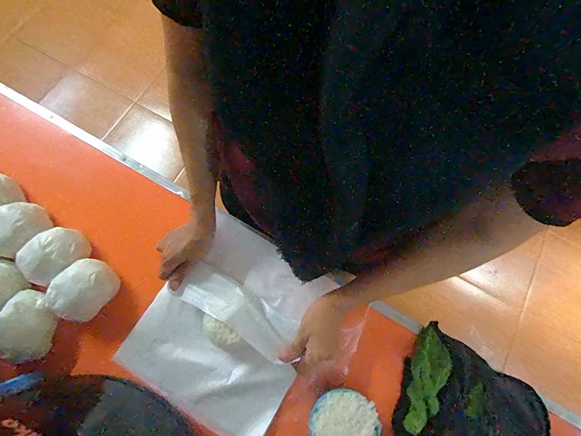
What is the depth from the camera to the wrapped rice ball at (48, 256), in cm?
45.5
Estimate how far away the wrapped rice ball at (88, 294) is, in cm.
45.2
